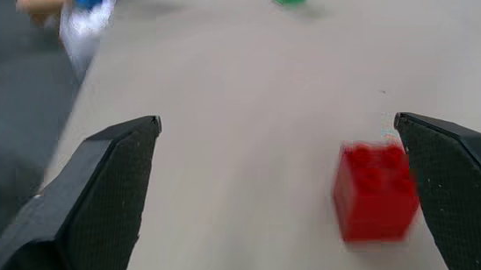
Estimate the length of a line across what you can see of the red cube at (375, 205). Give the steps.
Real span: about 4.8 cm
Endpoints: (372, 143), (378, 241)
Span in pixels = sqrt((378 - 372)^2 + (241 - 143)^2) = 98 px
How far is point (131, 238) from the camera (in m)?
0.08
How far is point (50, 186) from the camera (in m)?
0.06
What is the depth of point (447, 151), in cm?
7.7
